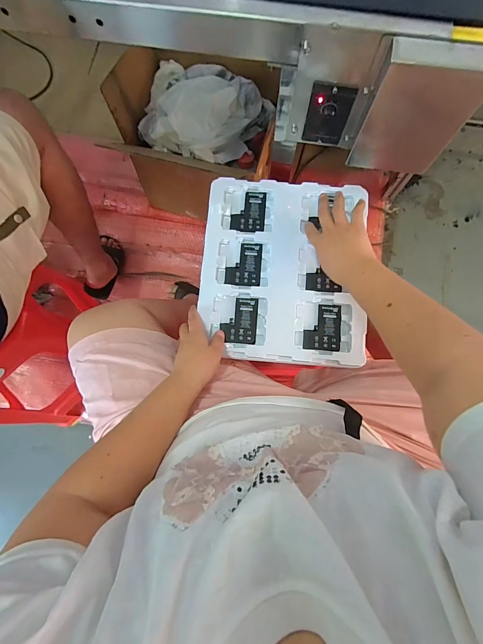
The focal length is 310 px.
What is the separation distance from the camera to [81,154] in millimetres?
1131

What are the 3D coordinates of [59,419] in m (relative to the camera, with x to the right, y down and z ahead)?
(-0.538, 0.289, 0.913)

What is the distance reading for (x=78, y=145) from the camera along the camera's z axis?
113.6 cm

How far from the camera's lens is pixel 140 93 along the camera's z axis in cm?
82.6

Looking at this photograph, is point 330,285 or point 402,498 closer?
point 402,498

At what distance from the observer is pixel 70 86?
3.954ft

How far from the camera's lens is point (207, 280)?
530mm

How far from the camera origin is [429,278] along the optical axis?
3.587ft

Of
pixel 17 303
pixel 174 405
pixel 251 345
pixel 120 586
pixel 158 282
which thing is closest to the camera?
pixel 120 586

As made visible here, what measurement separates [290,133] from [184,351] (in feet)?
1.25

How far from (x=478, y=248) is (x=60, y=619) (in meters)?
1.37

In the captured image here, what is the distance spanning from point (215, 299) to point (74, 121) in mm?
1117

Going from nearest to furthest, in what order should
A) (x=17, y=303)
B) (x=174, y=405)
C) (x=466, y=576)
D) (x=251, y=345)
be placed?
(x=466, y=576)
(x=174, y=405)
(x=251, y=345)
(x=17, y=303)

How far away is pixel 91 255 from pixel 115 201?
298mm

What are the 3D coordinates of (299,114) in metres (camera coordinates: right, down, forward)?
(0.086, -0.309, 0.461)

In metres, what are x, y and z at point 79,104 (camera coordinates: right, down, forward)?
(-0.617, -0.830, 1.181)

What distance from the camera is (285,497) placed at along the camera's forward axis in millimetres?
185

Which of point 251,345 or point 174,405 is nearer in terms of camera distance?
point 174,405

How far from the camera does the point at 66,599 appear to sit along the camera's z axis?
5.89 inches

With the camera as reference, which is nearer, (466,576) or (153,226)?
(466,576)

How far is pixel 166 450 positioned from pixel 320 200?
17.19 inches

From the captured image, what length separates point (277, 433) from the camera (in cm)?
30.7

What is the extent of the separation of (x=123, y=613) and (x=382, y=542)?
13.2 cm
